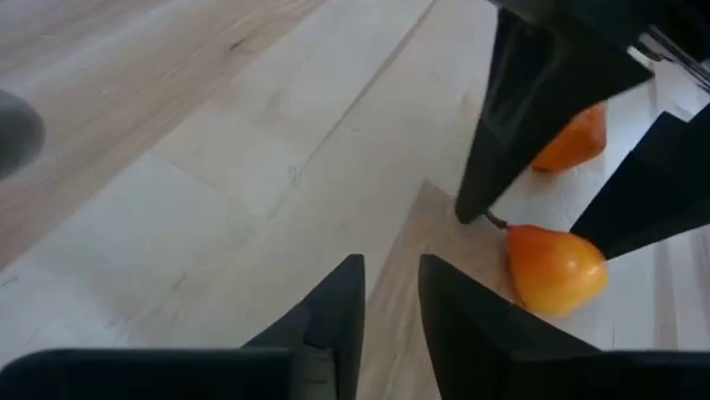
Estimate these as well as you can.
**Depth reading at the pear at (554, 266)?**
0.133 m

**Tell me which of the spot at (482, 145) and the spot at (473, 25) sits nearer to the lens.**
The spot at (482, 145)

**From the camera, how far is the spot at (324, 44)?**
0.185 m

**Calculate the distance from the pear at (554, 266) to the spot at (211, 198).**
0.120 m

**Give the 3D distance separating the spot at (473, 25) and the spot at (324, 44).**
0.114 m

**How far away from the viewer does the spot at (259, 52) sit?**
0.168 m

